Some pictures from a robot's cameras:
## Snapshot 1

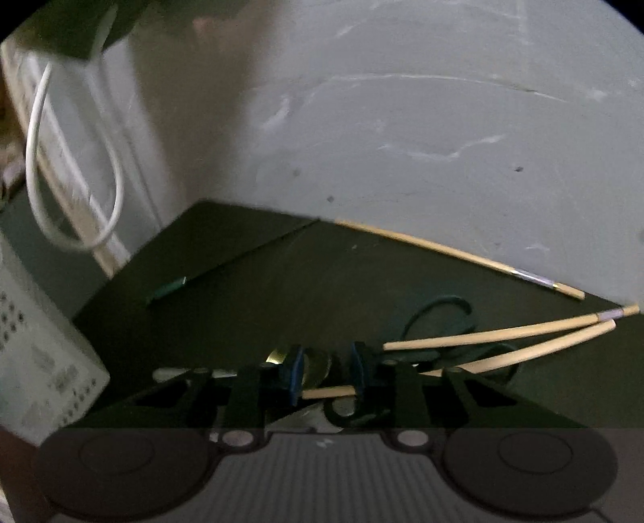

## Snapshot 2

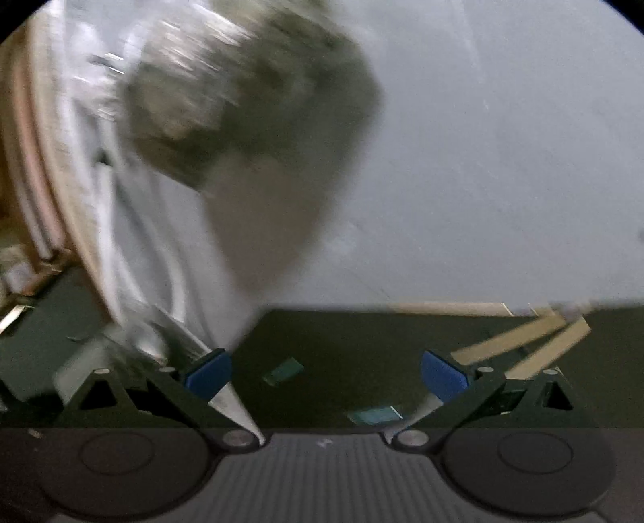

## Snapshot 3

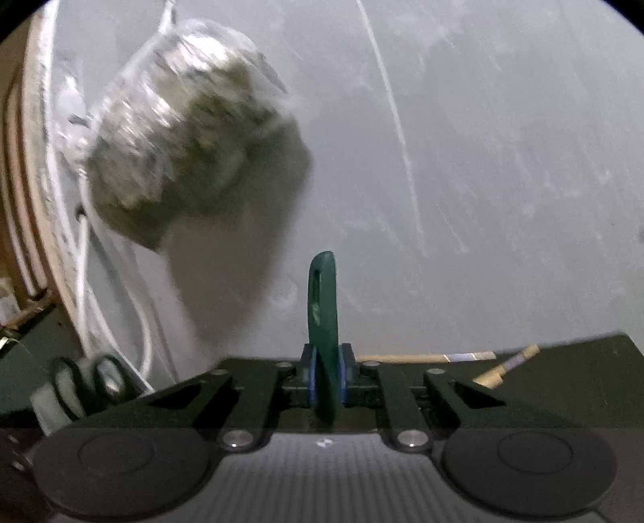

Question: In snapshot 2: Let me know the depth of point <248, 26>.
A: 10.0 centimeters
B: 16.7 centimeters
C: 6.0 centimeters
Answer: B

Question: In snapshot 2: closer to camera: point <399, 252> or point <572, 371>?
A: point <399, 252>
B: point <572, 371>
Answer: B

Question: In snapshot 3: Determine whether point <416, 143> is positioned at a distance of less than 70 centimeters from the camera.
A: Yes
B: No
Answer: A

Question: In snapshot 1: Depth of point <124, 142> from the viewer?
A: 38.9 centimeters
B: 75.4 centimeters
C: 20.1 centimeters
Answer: A

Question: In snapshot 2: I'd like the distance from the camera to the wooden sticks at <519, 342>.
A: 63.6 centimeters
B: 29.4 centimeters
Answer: B

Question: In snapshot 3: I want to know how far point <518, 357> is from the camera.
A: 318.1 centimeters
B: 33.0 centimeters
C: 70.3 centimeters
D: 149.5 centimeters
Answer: B

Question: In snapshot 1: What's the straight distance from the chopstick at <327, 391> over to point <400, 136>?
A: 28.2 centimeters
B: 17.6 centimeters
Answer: B

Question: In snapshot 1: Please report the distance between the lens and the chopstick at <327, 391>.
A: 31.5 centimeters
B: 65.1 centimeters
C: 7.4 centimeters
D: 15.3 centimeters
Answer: D

